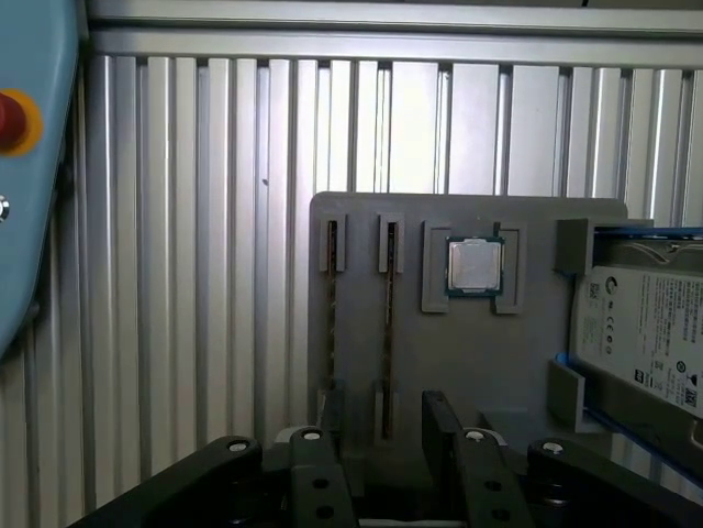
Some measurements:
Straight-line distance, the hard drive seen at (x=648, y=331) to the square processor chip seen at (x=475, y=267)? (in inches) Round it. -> 4 in
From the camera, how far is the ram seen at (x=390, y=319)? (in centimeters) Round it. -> 28 cm
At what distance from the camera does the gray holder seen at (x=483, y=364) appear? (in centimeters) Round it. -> 29 cm
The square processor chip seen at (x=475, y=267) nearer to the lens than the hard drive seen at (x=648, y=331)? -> No
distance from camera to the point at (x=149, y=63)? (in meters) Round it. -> 0.28 m
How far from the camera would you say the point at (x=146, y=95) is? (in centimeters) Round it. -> 28 cm
